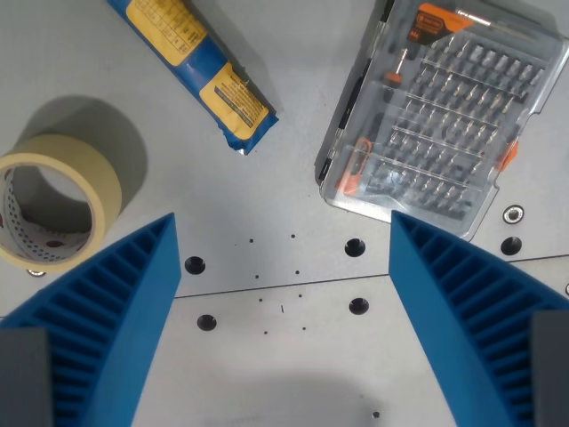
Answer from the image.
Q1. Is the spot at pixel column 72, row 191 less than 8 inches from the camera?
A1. no

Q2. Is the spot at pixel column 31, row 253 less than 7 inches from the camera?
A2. no

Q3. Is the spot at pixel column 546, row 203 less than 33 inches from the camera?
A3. yes

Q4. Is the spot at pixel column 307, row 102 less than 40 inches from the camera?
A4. yes

